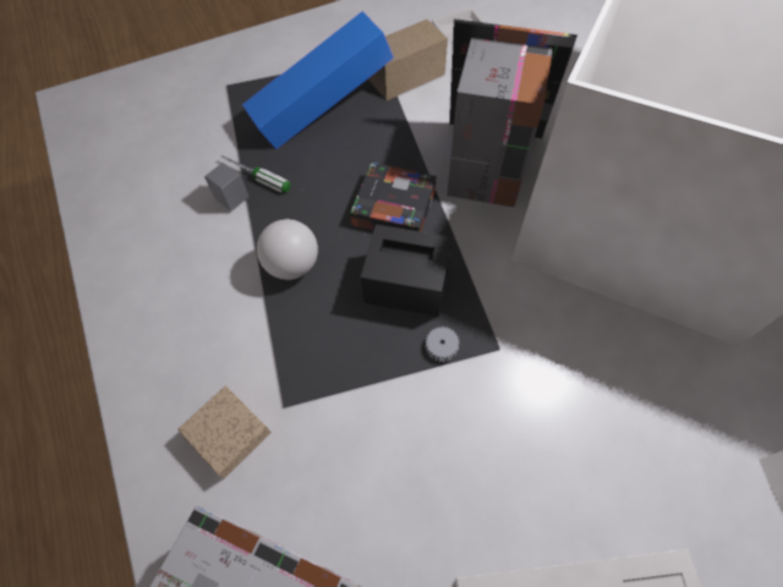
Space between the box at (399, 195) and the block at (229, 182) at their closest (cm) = 14.0 cm
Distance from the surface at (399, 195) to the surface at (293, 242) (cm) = 15.0 cm
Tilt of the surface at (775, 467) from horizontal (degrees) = 90 degrees
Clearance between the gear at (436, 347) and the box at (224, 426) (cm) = 17.8 cm
